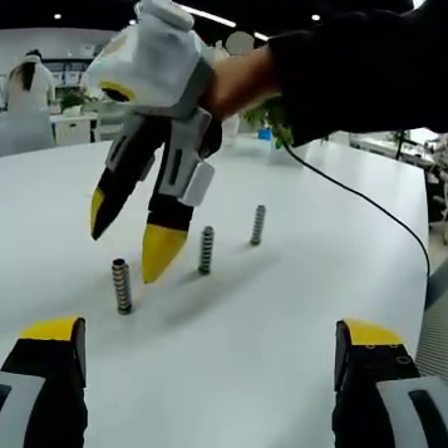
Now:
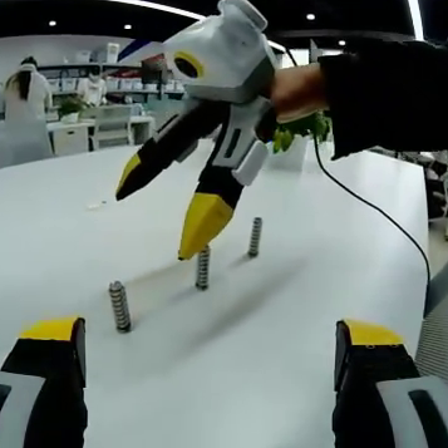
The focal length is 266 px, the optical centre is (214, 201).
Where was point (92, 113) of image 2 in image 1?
[94, 107]
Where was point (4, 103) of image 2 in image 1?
[7, 94]
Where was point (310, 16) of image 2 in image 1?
[315, 17]
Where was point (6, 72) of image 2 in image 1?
[10, 63]
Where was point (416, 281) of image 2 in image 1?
[416, 282]
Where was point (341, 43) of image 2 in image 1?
hidden
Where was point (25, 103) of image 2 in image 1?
[28, 95]
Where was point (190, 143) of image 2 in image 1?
moved
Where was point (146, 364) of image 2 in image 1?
[146, 347]
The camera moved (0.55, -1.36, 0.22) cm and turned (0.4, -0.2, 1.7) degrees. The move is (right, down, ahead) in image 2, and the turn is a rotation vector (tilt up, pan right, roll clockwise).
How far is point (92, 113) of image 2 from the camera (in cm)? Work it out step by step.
Same point in image 1: (94, 107)
Lens distortion: too large to triangulate
Depth by eye: about 311.8 cm
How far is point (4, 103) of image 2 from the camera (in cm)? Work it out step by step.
Same point in image 1: (7, 94)
Lens distortion: too large to triangulate
Depth by eye: about 160.1 cm
